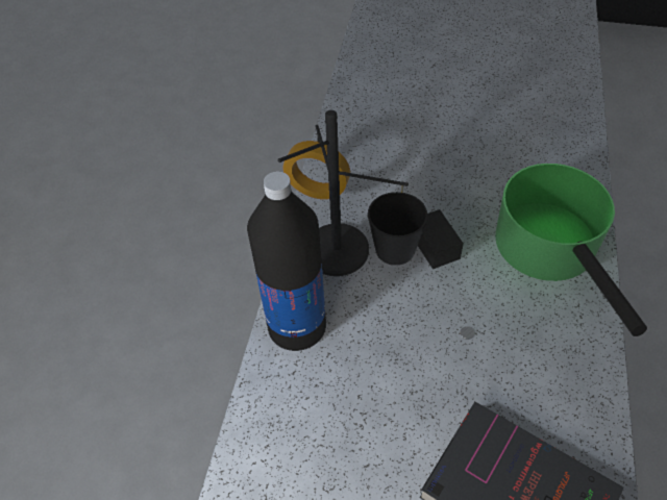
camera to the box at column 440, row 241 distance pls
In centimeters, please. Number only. 104.7
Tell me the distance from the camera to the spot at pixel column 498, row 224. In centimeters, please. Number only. 107.1
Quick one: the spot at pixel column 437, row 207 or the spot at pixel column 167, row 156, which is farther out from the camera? spot at pixel column 167, row 156
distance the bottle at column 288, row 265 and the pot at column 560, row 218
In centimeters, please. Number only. 53.7
